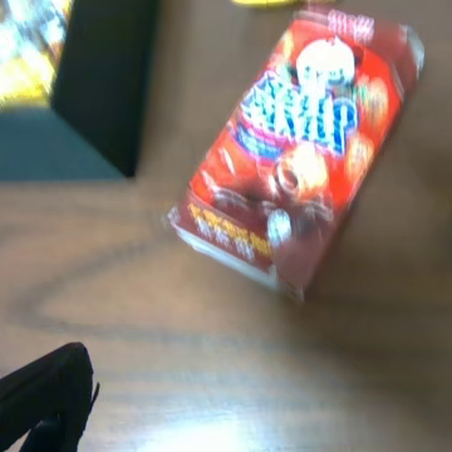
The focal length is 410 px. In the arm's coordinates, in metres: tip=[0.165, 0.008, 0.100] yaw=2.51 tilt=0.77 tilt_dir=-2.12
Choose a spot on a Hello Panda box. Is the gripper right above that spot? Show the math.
Hello Panda box: pixel (259, 212)
Where the gripper would land: (300, 370)
Gap right in the image ≈ -0.016 m
Gap up in the image ≈ 0.065 m
Image right, in the arm's axes = (cos(yaw), sin(yaw)) = (cos(2.51), sin(2.51)) = (-0.807, 0.590)
Image up, in the arm's axes = (-sin(yaw), cos(yaw)) = (-0.590, -0.807)
Move = gap right × image right + gap up × image up = -0.016 × (-0.807, 0.590) + 0.065 × (-0.590, -0.807) = (-0.025, -0.062) m
Target = tip + move = (0.165, 0.008) + (-0.025, -0.062) = (0.140, -0.054) m
Distance to move = √((-0.025)² + (-0.062)²) = 0.067 m
Lined up (within 0.02 m)? 0.067 ≥ 0.02, so no
